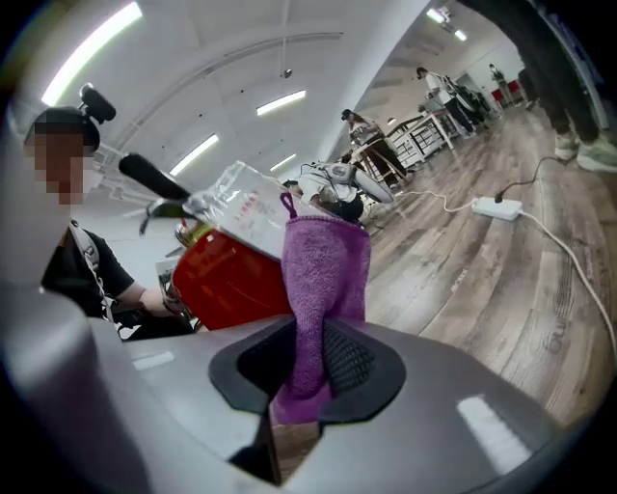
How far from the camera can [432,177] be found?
1240 millimetres

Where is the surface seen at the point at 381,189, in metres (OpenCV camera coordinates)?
(0.564, -0.433, 1.093)

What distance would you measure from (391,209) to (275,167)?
212.88 inches

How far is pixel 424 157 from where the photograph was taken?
251.2 centimetres

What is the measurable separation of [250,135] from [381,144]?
400.4 cm

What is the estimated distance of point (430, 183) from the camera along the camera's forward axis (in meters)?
1.12

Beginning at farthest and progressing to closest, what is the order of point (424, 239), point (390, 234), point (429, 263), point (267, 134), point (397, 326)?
point (267, 134)
point (390, 234)
point (424, 239)
point (429, 263)
point (397, 326)

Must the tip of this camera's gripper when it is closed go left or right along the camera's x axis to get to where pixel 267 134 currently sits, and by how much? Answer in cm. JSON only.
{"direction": "left", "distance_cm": 147.9}

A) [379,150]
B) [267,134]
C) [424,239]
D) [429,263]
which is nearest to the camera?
[429,263]

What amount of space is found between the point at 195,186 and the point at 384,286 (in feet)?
18.81

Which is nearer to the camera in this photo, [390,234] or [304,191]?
[390,234]

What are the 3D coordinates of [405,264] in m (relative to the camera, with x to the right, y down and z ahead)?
(0.374, 0.090, 0.527)

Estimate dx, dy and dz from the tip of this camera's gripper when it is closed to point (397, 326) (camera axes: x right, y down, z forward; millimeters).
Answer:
(239, 176, 226)

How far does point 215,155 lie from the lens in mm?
3503

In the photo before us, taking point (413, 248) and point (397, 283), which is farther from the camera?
point (413, 248)

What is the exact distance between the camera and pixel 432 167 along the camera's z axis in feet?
5.22

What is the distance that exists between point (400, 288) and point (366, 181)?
92.9 cm

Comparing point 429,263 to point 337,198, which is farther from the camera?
point 337,198

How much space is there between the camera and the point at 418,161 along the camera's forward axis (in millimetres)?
2641

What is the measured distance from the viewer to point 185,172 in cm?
311.0

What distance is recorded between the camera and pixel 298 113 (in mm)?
3706

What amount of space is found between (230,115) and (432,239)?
14.660 ft

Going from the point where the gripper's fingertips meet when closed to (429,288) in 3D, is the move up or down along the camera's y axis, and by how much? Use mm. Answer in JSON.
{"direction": "down", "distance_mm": 83}

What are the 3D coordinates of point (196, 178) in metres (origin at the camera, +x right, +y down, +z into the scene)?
(-3.650, -2.001, 3.675)

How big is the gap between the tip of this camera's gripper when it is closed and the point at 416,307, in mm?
402

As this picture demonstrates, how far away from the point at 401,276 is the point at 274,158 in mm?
6172

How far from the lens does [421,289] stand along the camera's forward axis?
1.234ft
